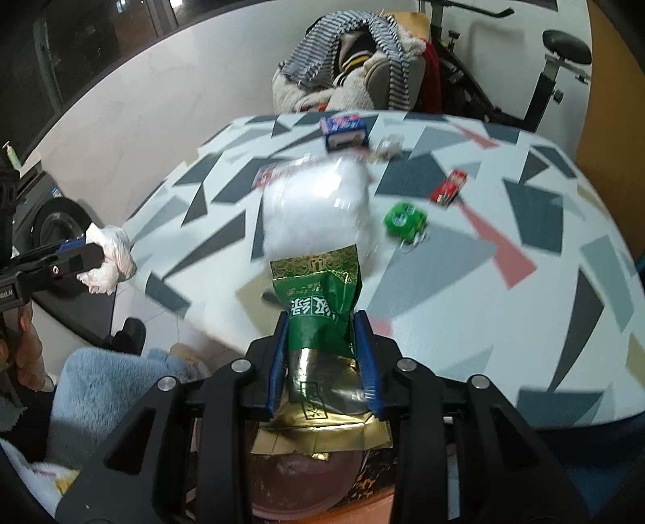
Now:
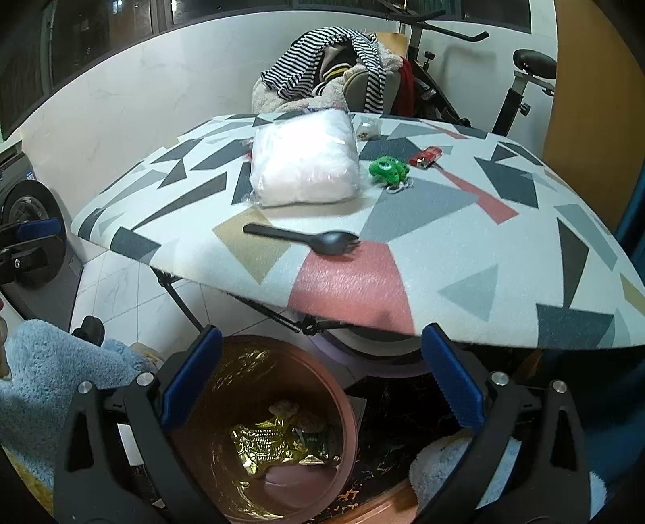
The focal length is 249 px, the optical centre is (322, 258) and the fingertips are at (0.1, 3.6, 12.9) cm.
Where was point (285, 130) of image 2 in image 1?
[294, 190]
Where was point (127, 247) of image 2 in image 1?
[160, 298]
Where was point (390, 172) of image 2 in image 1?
[404, 228]
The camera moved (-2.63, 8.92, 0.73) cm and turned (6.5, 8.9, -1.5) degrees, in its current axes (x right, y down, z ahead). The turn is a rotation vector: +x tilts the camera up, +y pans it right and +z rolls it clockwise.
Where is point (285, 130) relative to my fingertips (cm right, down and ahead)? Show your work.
Match in image 1: (294, 190)
Lens distortion: too large to triangulate
Depth ~ 22.3 cm
Right of the camera ~ -3.8 cm
Down from the camera ~ -12.8 cm
From the fingertips = (right, down, depth) - fingertips = (-3.8, -12.8, 22.3) - (0.1, 3.6, 12.9) = (-3.9, -16.4, 9.4) cm
Between the fingers? no
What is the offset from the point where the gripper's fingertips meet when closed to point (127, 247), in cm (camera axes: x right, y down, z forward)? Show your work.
Match in image 1: (160, 298)
Lens distortion: too large to triangulate
Depth ~ 22.7 cm
Right of the camera ~ -23.2 cm
Down from the camera ~ -1.3 cm
From the fingertips = (right, down, depth) - fingertips = (-23.2, -1.3, 22.7) - (0.1, 3.6, 12.9) = (-23.3, -4.9, 9.8) cm
Between the fingers? no
